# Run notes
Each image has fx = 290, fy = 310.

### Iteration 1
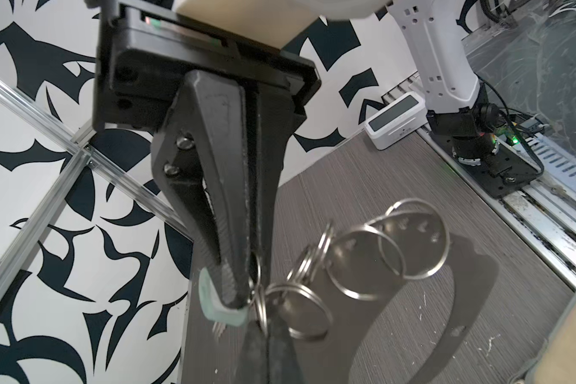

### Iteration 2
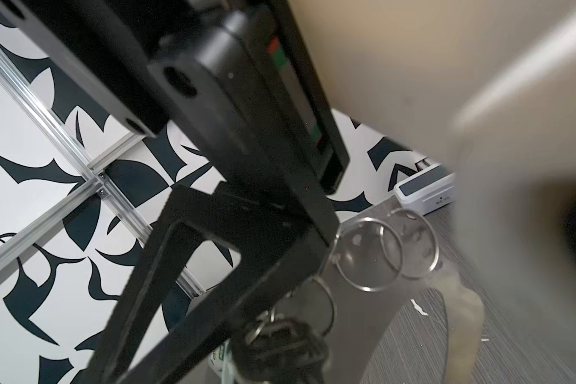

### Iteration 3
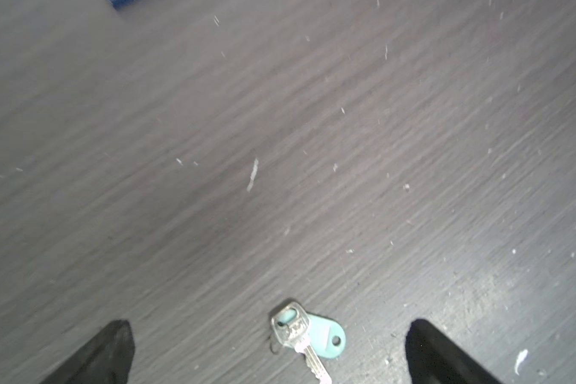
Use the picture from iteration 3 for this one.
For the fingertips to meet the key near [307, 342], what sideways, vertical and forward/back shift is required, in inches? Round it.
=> 1 inch to the right, 4 inches down and 3 inches forward, relative to the hand.
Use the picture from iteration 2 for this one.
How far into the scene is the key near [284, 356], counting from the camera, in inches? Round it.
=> Its depth is about 3 inches.
